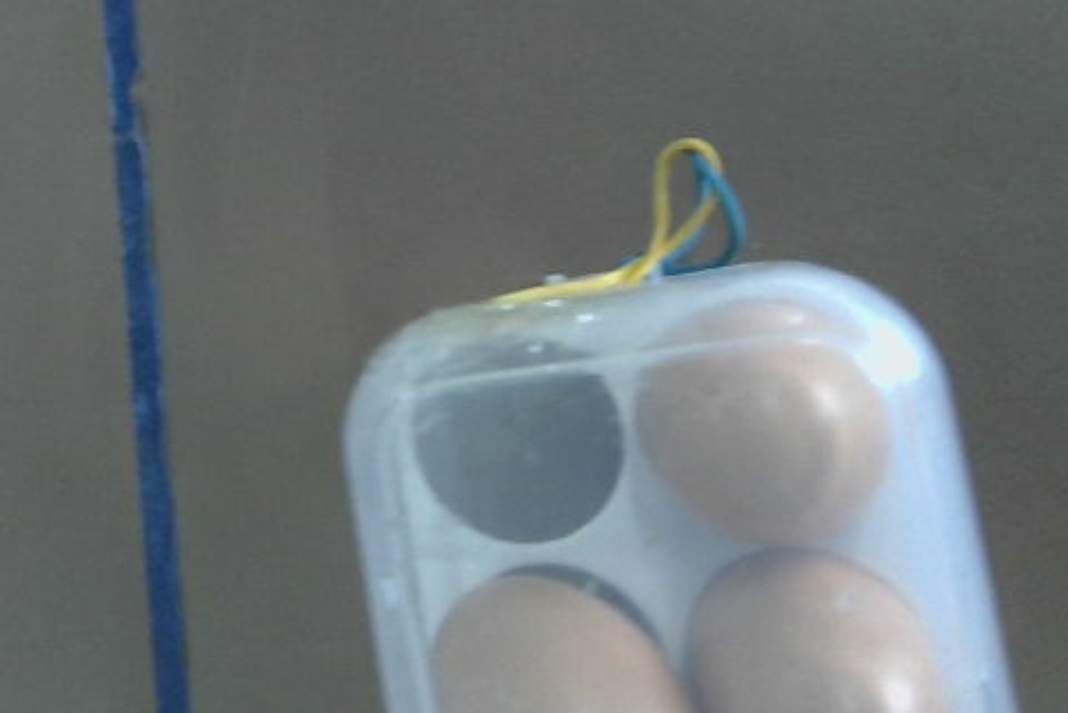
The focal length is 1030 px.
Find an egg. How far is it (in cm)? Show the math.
Location: (813, 663)
Endpoints: (691, 657), (935, 657)
Span in the image = 935 - 691 = 244 px
Real span ≈ 3.9 cm
Depth = focal length * real span / span in the image = 1030 * 3.9 / 244 = 16.5 cm
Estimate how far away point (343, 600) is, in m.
0.250
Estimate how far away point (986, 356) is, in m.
0.208
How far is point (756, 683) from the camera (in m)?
0.171
